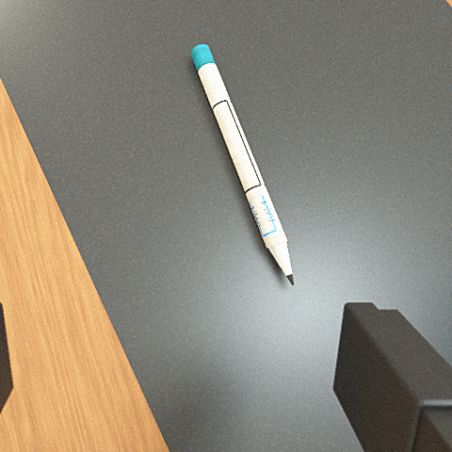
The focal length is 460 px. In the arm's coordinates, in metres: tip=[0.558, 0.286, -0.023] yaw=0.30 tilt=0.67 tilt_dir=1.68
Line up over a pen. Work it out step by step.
Pen: at (242, 158)
Spot straight below the gripper: (150, 358)
Error right in the image ≈ 0.035 m
Error up in the image ≈ 0.075 m
Image right, in the arm's axes = (cos(yaw), sin(yaw)) = (cos(0.30), sin(0.30)) = (0.955, 0.296)
Image up, in the arm's axes = (-sin(yaw), cos(yaw)) = (-0.296, 0.955)
Move = error right * image right + error up * image up = 0.035 * (0.955, 0.296) + 0.075 * (-0.296, 0.955) = (0.011, 0.082) m
New position = tip + move = (0.558, 0.286) + (0.011, 0.082) = (0.569, 0.368) m
Distance to move = sqrt(0.011^2 + 0.082^2) = 0.083 m
Lined up to begin with (within 0.02 m)? 0.083 >= 0.02, so no
